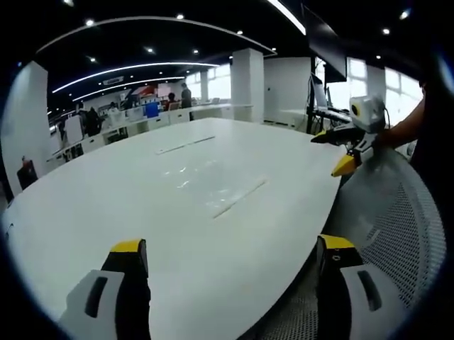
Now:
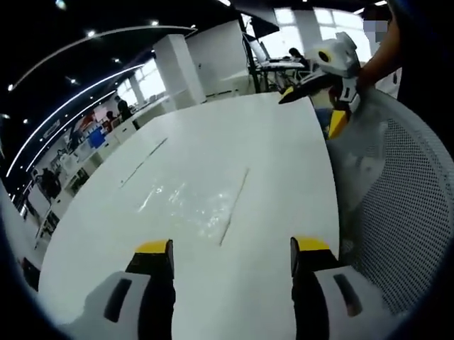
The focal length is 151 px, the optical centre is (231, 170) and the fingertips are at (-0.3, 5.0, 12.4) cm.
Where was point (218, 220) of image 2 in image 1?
[222, 203]
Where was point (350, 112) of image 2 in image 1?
[359, 161]
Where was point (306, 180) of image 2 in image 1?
[304, 206]
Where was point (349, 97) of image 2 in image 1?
[362, 148]
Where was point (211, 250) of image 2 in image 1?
[204, 219]
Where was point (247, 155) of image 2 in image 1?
[269, 173]
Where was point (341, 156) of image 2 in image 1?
[345, 206]
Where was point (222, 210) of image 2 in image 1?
[228, 199]
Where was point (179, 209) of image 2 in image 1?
[196, 187]
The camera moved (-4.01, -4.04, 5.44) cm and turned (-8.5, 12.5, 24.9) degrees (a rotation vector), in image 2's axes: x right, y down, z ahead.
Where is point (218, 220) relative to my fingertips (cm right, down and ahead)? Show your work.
In image 1: (222, 203)
Lens distortion: small
With the camera's turn undone = (222, 203) rotated by (8.5, -12.5, -24.9) degrees = (200, 189)
Shift in y = 189 - 220 = -31 px
Pixels from centre = 189 - 170 = 19 px
Depth = (focal length · move down - pixels from centre · move ahead) / shift = (151 · (-4.04) - 19 · 5.44) / (-31) = (-610.04 - 103.36) / (-31) = -713.4 / (-31) = 23.0 cm
Right of the camera ≈ -2.0 cm
Down from the camera ≈ 8.0 cm
Offset = (right, down, depth) - fingertips = (-2.0, 8.0, 23.0) - (-0.3, 5.0, 12.4) = (-1.7, 3.0, 10.6) cm
Between the fingers? no
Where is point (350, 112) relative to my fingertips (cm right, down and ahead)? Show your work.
In image 1: (359, 161)
Lens distortion: too large to triangulate
Depth ≈ 16.8 cm
Right of the camera ≈ 18.6 cm
Down from the camera ≈ -9.1 cm
Offset = (right, down, depth) - fingertips = (18.6, -9.1, 16.8) - (-0.3, 5.0, 12.4) = (18.9, -14.1, 4.4) cm
Between the fingers? no
